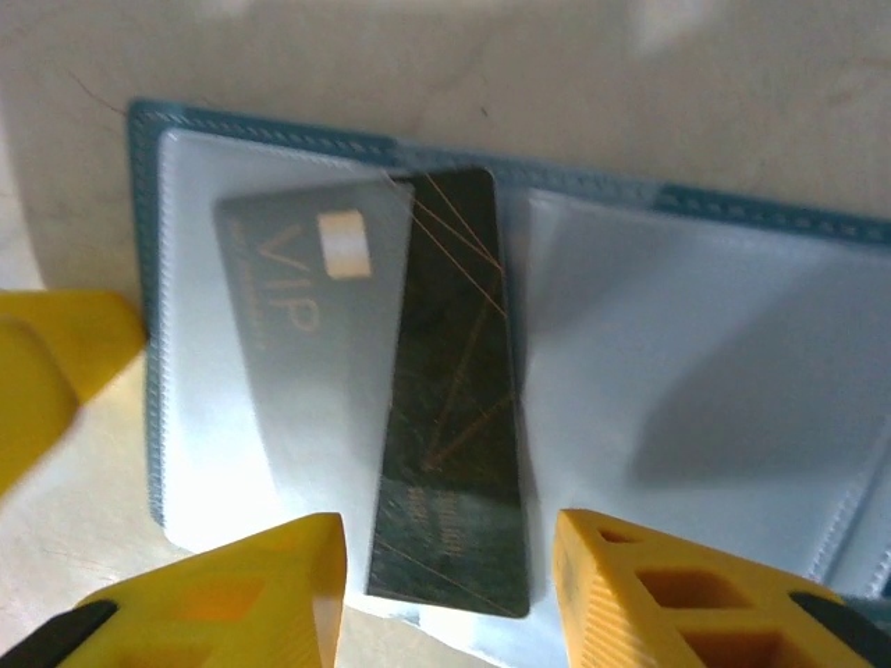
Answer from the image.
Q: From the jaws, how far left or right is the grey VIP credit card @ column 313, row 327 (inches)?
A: left by 1.0 in
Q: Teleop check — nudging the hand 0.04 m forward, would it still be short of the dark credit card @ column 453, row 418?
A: nope
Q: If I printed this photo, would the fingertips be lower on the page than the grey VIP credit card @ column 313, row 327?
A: yep
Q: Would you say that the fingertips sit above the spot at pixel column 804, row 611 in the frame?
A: yep
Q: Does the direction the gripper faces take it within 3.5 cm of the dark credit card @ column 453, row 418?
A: yep
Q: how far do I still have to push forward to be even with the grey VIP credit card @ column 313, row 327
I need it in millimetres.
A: 28 mm
